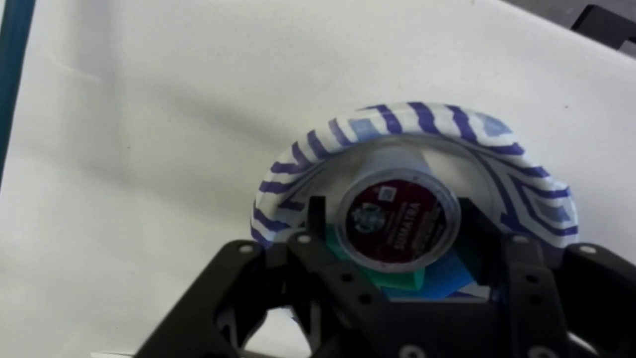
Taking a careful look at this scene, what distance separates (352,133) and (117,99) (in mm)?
130

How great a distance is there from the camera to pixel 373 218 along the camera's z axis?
157 mm

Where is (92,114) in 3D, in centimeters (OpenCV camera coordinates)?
(-12.3, -3.6, 19.7)

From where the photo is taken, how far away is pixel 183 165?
20.5cm

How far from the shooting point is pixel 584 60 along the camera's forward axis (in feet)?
0.510

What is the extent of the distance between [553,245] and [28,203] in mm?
299

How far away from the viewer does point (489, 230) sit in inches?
5.17

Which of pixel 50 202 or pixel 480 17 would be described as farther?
pixel 50 202

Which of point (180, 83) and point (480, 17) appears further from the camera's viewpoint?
point (180, 83)

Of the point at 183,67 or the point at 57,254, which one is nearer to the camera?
the point at 183,67

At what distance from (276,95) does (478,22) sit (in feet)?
0.312

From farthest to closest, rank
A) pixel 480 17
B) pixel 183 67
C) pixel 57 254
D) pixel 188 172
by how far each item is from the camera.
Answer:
pixel 57 254 → pixel 188 172 → pixel 183 67 → pixel 480 17

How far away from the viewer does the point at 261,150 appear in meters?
0.195

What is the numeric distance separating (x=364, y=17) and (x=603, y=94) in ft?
0.363

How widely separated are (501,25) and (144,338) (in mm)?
315

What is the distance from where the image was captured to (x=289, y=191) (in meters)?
0.165

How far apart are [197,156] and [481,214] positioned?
0.478 ft

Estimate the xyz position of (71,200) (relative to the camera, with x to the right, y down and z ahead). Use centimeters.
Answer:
(-15.5, 1.2, 22.8)

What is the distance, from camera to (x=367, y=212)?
0.156 metres

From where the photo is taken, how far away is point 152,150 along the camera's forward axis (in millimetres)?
203

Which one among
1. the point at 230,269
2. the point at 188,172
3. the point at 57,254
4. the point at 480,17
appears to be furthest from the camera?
the point at 57,254

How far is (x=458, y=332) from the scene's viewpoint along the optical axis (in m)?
0.085

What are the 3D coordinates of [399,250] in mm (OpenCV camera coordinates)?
(36, 31, 163)
